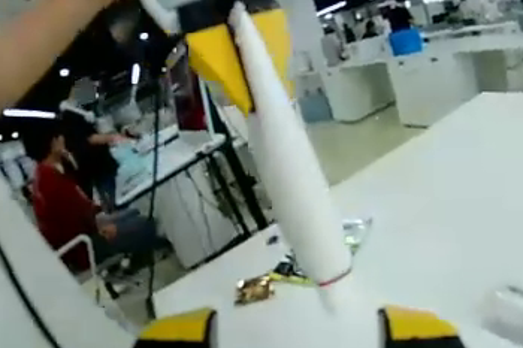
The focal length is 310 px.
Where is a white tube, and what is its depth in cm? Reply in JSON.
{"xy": [290, 172], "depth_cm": 15.2}
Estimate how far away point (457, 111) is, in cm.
86.3
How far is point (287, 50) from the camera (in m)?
0.155
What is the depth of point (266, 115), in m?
0.147
